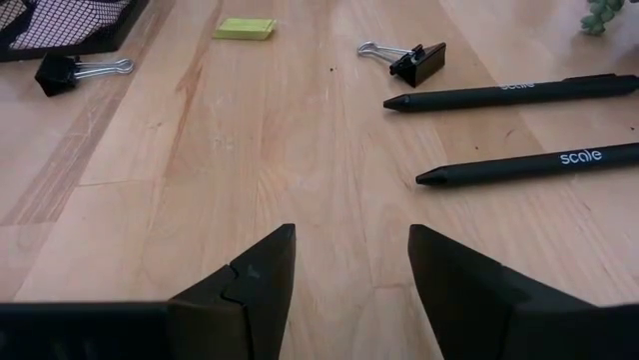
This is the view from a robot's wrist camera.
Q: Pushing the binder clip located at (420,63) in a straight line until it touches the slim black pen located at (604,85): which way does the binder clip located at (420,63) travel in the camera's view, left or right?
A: Right.
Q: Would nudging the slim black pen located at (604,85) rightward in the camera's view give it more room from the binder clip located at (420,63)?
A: Yes.
